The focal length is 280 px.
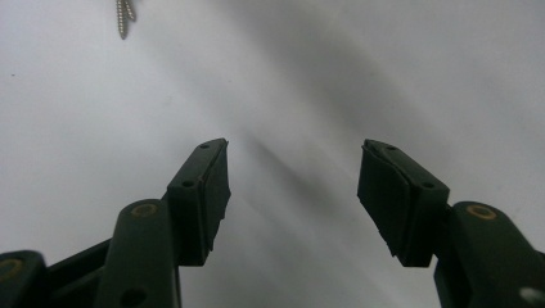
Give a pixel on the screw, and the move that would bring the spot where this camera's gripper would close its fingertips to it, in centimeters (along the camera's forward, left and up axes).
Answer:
[124, 16], offset (0.4, 7.1, 6.5)

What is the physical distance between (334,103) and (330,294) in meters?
0.09

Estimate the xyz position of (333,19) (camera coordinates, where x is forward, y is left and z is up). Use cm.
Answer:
(12.0, -2.7, 5.8)

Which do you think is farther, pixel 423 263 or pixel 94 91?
pixel 94 91

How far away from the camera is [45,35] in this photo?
0.380 feet

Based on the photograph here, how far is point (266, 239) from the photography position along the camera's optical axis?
12.5 centimetres

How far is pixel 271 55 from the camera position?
120 mm

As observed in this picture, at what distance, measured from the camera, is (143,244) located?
0.06 metres

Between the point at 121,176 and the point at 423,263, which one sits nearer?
the point at 423,263

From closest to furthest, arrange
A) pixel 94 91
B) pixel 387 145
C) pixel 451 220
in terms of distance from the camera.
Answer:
pixel 451 220 → pixel 387 145 → pixel 94 91

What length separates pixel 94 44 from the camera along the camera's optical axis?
0.384 feet

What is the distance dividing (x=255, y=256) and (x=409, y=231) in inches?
2.89

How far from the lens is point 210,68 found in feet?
0.39

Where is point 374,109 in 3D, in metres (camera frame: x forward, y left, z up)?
(0.123, -0.045, 0.020)

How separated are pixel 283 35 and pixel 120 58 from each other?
0.230 ft

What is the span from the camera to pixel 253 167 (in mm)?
123

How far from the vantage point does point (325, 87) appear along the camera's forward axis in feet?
0.40

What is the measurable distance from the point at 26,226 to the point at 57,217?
0.045ft
